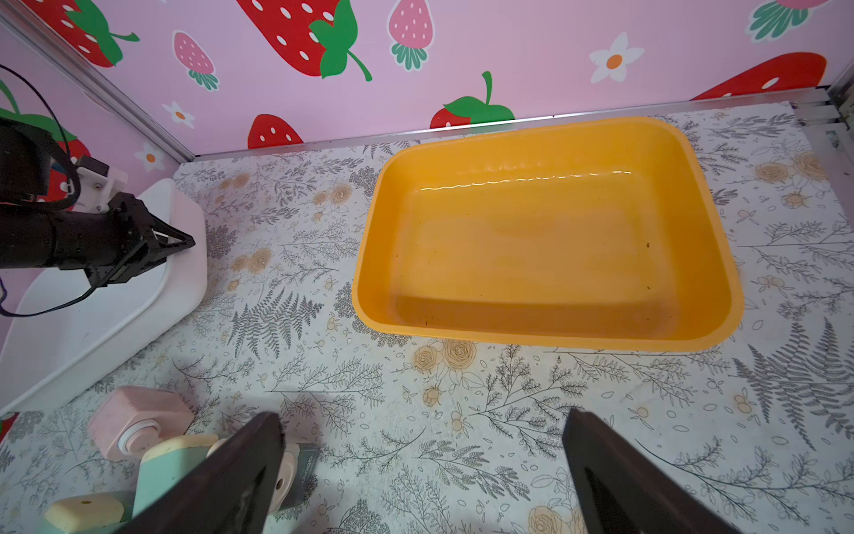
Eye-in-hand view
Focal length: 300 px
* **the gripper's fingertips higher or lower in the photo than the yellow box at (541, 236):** lower
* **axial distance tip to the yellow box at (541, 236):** 0.296 meters
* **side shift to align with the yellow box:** right by 0.150 meters
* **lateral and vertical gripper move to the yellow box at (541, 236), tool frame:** right by 0.150 meters, then down by 0.057 meters
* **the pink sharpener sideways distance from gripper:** left by 0.327 meters
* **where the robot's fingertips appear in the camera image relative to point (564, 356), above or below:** below
